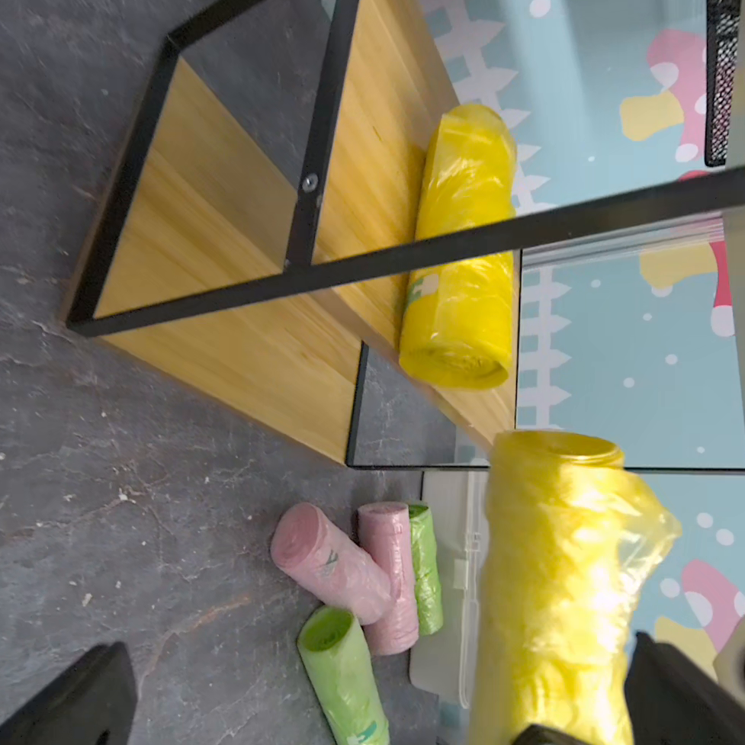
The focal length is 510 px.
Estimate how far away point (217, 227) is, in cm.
37.6
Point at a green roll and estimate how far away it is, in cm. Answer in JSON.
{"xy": [332, 640], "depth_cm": 43.3}
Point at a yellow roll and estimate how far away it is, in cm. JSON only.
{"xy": [581, 528], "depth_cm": 16.8}
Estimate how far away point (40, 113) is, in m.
0.28
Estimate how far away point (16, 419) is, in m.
0.26
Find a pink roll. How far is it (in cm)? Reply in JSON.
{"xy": [312, 547], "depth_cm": 39.7}
